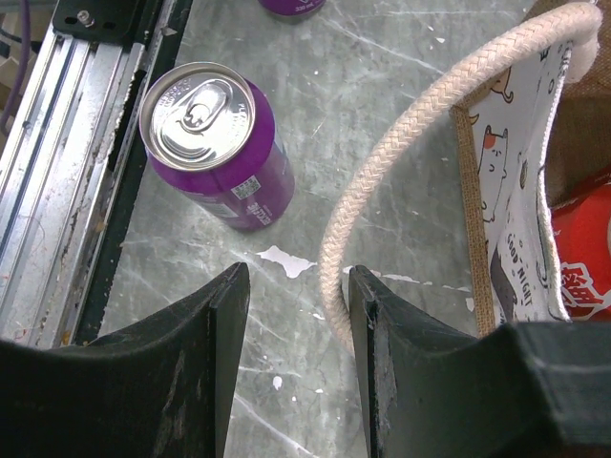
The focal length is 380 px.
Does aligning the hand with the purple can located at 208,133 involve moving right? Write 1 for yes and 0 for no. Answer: 0
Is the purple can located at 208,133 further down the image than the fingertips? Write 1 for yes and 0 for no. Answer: 0.
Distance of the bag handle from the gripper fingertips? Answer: Around 12.1 cm to the bag handle.
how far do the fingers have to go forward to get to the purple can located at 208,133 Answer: That'd be 5.7 cm.
